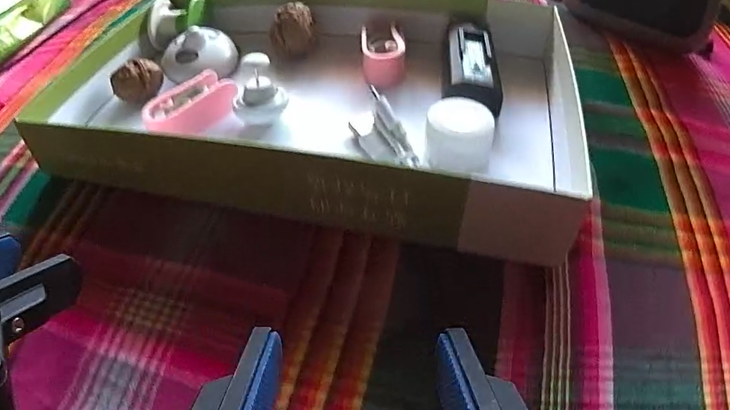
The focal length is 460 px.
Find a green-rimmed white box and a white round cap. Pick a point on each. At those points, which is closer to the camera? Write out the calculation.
Green-rimmed white box: at (301, 166), depth ≈ 14.2 cm
White round cap: at (459, 133), depth ≈ 16.6 cm
Depths: 14.2 < 16.6
Closer to the camera: green-rimmed white box
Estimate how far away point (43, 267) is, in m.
0.125
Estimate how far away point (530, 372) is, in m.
0.126
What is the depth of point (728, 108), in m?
0.210
